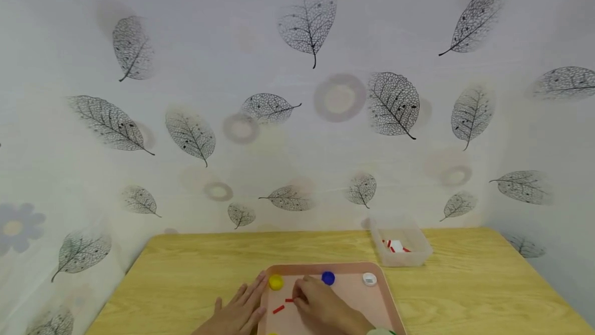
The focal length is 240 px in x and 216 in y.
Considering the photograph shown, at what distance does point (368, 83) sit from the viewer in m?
0.448

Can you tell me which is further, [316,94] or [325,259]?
[325,259]

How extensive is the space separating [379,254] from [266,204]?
1.062 ft

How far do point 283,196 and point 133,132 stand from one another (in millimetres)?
379

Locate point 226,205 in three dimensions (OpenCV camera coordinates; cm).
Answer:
(-19.1, 11.4, 63.1)

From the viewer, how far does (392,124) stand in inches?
19.60

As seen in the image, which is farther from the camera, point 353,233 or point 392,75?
point 353,233

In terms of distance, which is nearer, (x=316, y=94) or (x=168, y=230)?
(x=316, y=94)

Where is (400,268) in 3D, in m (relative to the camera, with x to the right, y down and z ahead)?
(0.249, 0.271, 0.584)

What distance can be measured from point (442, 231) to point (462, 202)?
10.9 cm

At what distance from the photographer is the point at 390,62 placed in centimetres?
42.5

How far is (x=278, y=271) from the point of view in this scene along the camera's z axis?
56.0cm

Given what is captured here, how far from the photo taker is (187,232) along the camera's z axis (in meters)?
0.690

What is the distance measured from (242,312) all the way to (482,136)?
2.082ft

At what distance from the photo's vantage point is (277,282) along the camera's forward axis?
551 millimetres

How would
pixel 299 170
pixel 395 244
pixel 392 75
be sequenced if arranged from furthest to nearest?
pixel 395 244
pixel 299 170
pixel 392 75

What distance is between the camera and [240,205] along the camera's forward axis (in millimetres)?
628

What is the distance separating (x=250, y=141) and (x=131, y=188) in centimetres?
36.4

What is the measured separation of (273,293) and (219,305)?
11.9cm

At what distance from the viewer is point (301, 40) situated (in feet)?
1.301

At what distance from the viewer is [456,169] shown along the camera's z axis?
22.61 inches

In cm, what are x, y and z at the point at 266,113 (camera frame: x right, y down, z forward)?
(-6.1, -12.0, 46.9)

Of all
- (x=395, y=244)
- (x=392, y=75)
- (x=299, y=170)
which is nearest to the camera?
(x=392, y=75)
